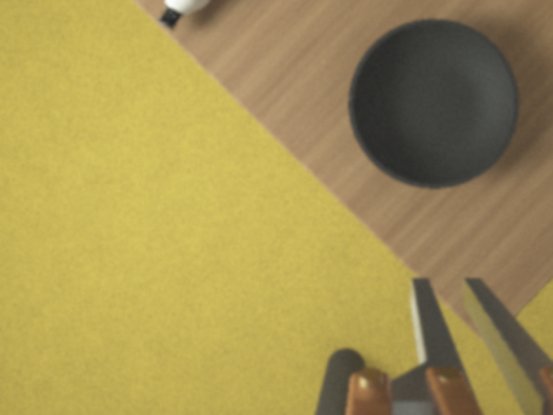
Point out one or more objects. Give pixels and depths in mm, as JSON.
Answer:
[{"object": "bowl", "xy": [433, 103], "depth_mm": 235}]

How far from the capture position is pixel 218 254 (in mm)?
1047

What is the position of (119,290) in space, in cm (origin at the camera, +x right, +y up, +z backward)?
(-32.8, -17.2, -111.8)

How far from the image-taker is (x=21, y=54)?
109.4cm

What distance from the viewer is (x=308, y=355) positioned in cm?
102.9

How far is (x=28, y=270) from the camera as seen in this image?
1.165 m

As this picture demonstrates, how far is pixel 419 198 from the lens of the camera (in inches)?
9.86

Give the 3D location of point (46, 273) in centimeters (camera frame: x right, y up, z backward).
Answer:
(-49.2, -12.9, -115.6)

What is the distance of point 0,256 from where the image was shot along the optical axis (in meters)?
1.177

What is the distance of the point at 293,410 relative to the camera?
3.469 feet

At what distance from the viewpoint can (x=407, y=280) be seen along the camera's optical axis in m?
0.944
